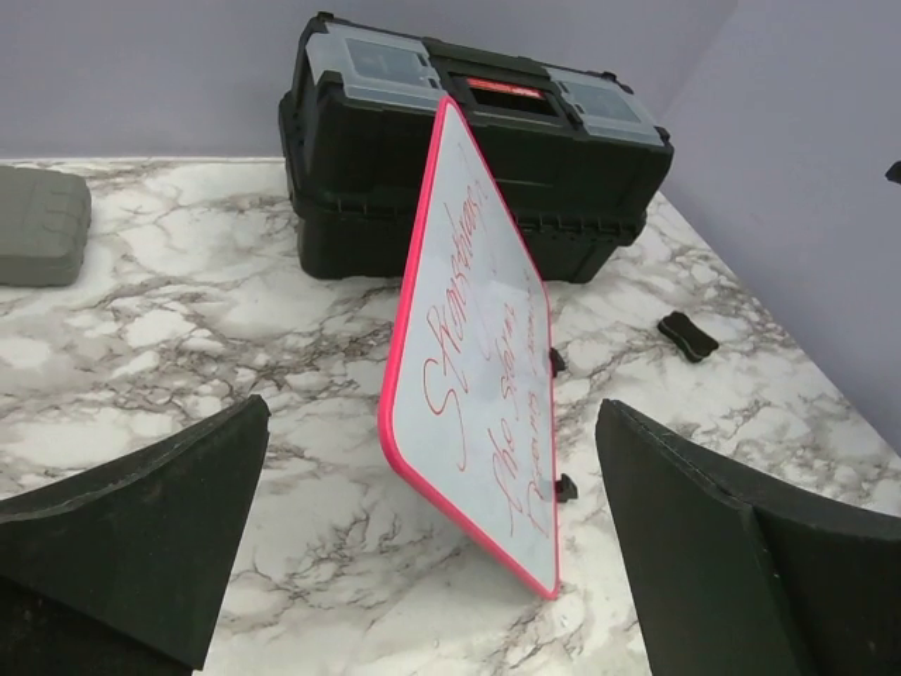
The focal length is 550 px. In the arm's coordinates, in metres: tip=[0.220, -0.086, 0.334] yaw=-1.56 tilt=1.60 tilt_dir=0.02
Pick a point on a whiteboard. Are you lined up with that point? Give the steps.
Whiteboard: pixel (468, 397)
Where the gripper would land if it went straight down: (307, 667)
Offset right in the image: about 0.065 m
Offset up in the image: about 0.131 m
Image right, in the arm's axes = (cos(yaw), sin(yaw)) = (cos(-1.56), sin(-1.56)) = (0.011, -1.000)
Image up, in the arm's axes = (-sin(yaw), cos(yaw)) = (1.000, 0.011)
Move = offset right * image right + offset up * image up = 0.065 * (0.011, -1.000) + 0.131 * (1.000, 0.011) = (0.132, -0.064) m
Target = tip + move = (0.220, -0.086) + (0.132, -0.064) = (0.352, -0.150) m
Distance to move = sqrt(0.132^2 + (-0.064)^2) = 0.147 m
Lined up (within 0.02 m)? 0.147 >= 0.02, so no
